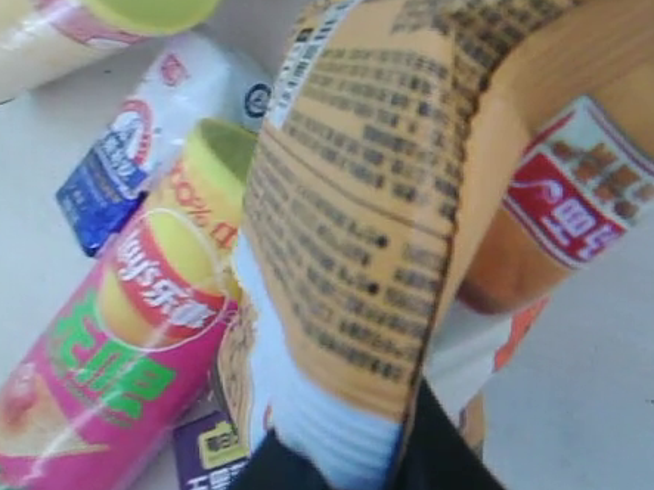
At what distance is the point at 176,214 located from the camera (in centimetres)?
24.3

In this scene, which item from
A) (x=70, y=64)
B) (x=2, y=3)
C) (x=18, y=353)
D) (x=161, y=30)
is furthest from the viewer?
(x=18, y=353)

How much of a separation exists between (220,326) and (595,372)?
4.91 inches

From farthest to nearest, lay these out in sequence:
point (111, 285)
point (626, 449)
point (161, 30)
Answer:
point (161, 30)
point (111, 285)
point (626, 449)

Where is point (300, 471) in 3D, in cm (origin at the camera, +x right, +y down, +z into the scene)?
(-0.3, 2.6, 8.5)

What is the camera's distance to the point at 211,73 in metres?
0.297

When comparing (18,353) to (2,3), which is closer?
(2,3)

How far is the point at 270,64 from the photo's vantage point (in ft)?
1.099

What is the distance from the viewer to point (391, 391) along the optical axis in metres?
0.083

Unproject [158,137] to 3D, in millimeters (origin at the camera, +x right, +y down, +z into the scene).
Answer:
(-68, -44, 300)

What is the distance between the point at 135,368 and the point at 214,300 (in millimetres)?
37

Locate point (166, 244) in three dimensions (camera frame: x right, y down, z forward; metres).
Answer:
(-0.053, 0.000, 0.243)

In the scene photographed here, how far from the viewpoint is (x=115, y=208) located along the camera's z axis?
11.92 inches

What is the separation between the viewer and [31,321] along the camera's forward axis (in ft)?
1.297

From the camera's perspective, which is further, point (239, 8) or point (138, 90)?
point (239, 8)

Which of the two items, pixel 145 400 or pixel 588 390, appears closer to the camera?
pixel 588 390

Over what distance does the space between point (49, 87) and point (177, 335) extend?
0.244 meters

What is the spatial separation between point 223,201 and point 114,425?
3.57 inches

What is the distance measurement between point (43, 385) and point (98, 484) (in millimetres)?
42

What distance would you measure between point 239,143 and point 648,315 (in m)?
0.148

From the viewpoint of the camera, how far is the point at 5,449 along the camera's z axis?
274 mm

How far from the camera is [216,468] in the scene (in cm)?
26.7

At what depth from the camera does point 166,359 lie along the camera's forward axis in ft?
0.838
